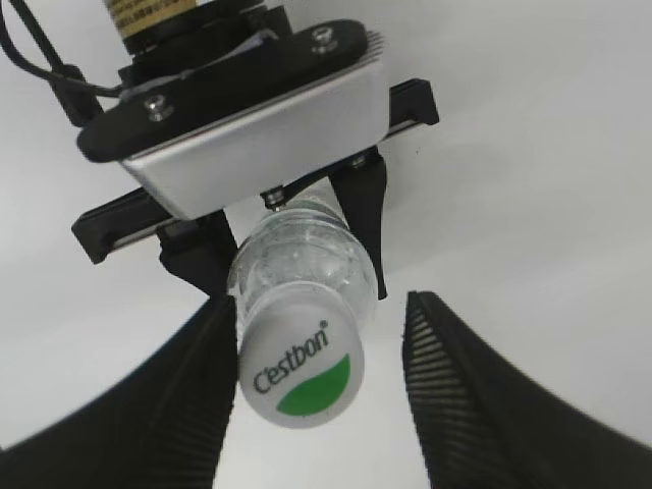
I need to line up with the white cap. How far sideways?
About 0.5 centimeters left.
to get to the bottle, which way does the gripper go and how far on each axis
0.3 centimeters left, 0.9 centimeters up and 0.0 centimeters back in the gripper frame.
